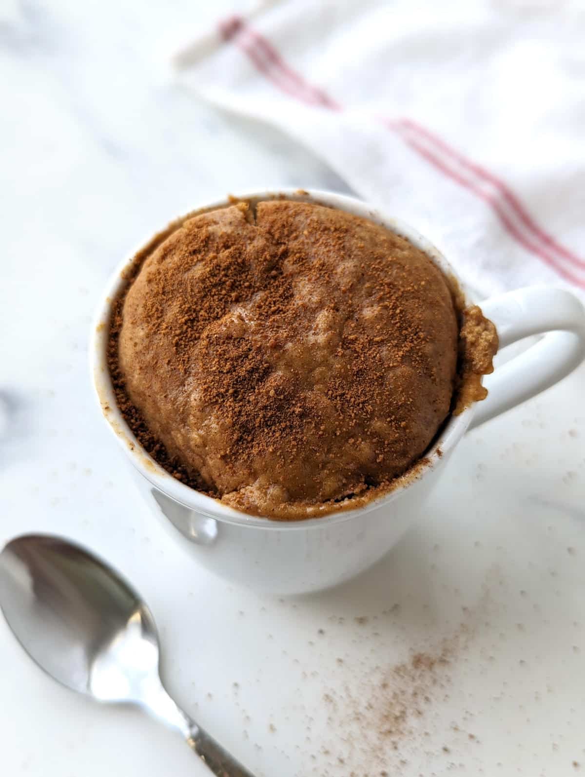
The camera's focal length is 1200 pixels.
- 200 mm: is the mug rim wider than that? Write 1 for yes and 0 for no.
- 0
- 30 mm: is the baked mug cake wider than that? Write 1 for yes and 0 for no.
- 1
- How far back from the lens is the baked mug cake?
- 262 mm
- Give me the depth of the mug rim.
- 256 mm
